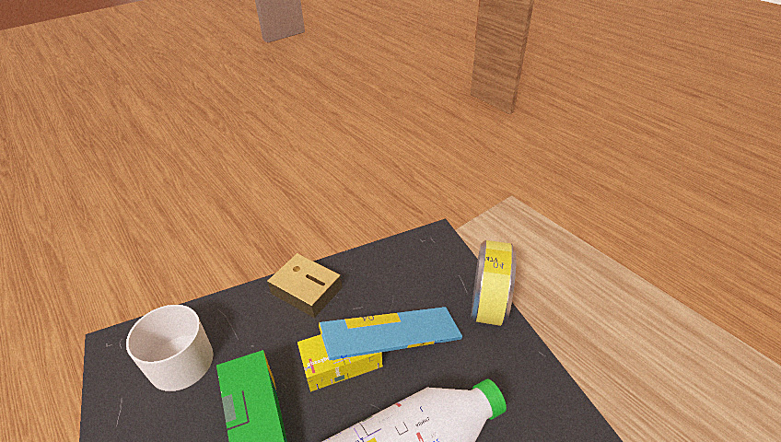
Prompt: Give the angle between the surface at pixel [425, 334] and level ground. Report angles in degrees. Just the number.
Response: 17

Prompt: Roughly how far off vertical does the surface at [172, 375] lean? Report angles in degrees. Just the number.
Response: 1

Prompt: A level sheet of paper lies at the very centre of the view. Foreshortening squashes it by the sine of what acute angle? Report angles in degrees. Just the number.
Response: 43

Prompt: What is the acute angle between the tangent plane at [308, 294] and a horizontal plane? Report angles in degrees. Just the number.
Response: 0

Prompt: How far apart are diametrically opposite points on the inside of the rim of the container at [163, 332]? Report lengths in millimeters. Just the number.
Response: 61

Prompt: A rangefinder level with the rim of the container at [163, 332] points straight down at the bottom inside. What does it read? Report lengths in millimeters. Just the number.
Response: 49

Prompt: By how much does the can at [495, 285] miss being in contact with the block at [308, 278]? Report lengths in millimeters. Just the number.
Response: 148

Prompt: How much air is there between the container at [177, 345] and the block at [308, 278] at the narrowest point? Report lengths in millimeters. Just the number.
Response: 82

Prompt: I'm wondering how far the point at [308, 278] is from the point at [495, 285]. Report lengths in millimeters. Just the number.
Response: 205

